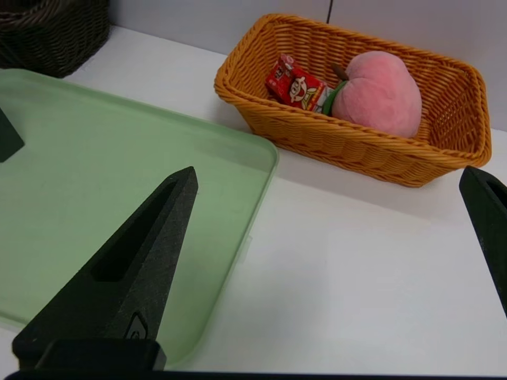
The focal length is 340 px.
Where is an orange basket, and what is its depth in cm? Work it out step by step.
Position in the image: (406, 161)
Edges: (221, 66), (490, 138)
Apparent span = √((490 − 221)² + (138 − 66)²) = 278 px
True span ≈ 29.0 cm
Depth = focal length × true span ÷ apparent span = 340 × 29.0 ÷ 278 = 35.5 cm
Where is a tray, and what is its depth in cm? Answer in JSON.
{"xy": [45, 203], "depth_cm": 33.6}
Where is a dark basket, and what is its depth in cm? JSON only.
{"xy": [40, 36], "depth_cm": 38.6}
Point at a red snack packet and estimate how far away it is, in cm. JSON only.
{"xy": [301, 90], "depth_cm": 41.3}
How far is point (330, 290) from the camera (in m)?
0.320
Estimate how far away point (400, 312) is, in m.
0.316
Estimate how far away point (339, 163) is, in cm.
40.8
